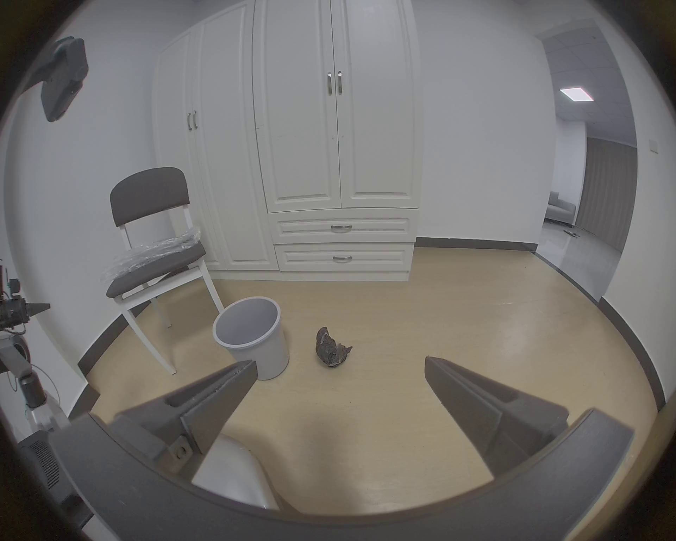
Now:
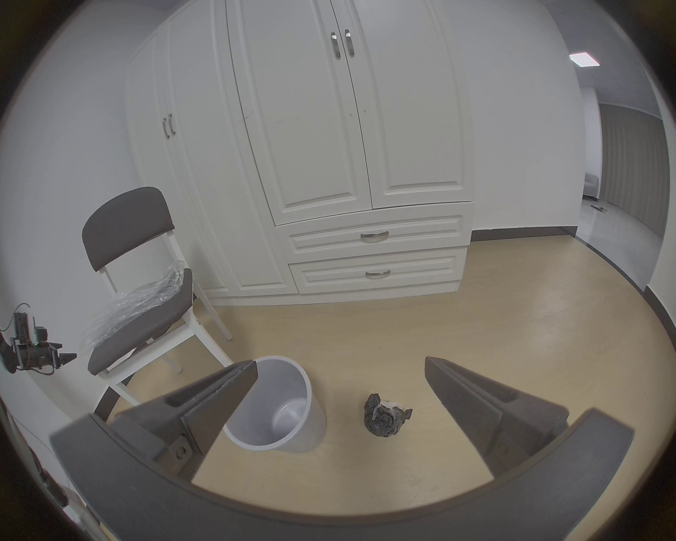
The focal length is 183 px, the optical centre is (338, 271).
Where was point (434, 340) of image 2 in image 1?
[380, 311]
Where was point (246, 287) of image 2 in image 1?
[236, 262]
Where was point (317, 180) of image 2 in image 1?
[303, 182]
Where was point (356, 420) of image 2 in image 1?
[311, 358]
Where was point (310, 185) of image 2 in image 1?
[298, 185]
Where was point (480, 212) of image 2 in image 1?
[440, 222]
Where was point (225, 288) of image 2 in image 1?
[217, 262]
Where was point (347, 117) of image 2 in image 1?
[330, 139]
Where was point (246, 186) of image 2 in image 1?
[250, 179]
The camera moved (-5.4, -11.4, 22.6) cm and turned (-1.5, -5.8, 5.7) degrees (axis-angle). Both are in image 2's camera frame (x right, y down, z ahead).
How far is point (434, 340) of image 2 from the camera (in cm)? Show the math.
In image 1: (380, 311)
Lens distortion: too large to triangulate
Estimated depth ≈ 62.3 cm
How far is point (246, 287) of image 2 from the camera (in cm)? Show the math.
In image 1: (236, 262)
Lens distortion: too large to triangulate
Estimated depth ≈ 94.0 cm
